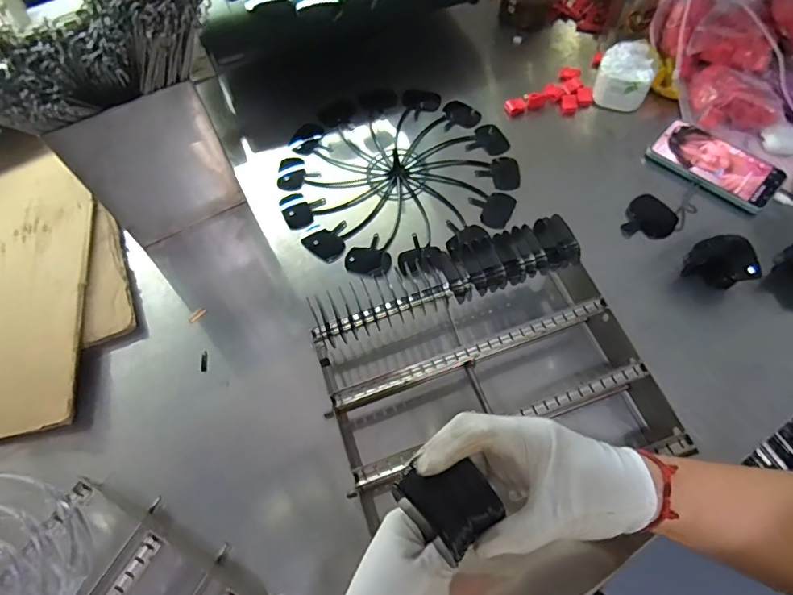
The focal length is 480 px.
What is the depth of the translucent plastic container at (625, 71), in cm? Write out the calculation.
Opposite edges: (626, 40), (626, 112)
Actual size ≈ 10.6 cm
Apparent size = 112 − 40 = 72 px
Distance = focal length × actual size ÷ apparent size = 480 × 10.6 ÷ 72 = 70.7 cm
